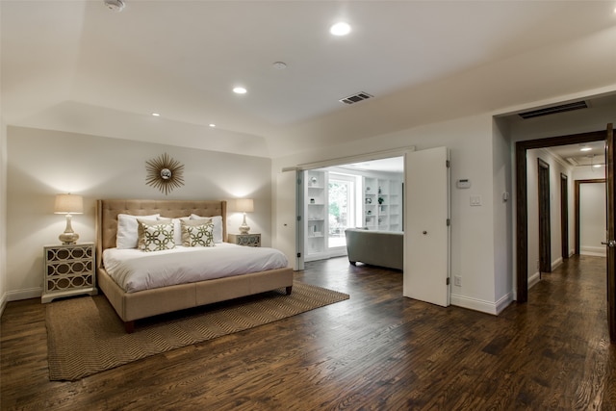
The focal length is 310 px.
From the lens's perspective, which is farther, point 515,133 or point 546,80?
point 515,133

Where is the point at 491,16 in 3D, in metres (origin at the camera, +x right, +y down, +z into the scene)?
(1.26, -1.30, 2.12)

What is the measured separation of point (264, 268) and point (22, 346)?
234 centimetres

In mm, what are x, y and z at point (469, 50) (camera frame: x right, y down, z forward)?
(1362, -1309, 2605)

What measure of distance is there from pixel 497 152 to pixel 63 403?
14.6 ft

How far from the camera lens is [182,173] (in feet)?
17.7

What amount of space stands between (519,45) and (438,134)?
1492 mm

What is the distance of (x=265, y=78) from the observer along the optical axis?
3.21 m

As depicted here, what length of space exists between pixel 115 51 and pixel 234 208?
3661 millimetres

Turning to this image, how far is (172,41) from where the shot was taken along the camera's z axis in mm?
2480

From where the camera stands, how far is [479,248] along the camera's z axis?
359cm

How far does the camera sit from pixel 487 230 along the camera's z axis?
11.5 ft

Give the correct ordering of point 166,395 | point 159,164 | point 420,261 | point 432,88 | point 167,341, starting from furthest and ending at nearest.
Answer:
point 159,164 → point 420,261 → point 432,88 → point 167,341 → point 166,395

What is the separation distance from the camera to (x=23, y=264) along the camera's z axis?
4043 millimetres

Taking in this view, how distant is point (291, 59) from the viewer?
2795mm

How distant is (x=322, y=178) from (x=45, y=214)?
510 cm

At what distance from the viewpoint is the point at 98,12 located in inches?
82.1

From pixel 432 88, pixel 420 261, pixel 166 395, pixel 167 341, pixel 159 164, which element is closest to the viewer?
pixel 166 395

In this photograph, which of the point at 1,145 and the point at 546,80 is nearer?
the point at 546,80

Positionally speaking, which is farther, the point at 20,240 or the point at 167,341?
the point at 20,240

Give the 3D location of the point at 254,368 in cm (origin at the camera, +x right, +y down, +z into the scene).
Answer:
(-40, 122, 232)

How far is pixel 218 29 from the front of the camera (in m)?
2.32

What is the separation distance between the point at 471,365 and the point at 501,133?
9.09 ft
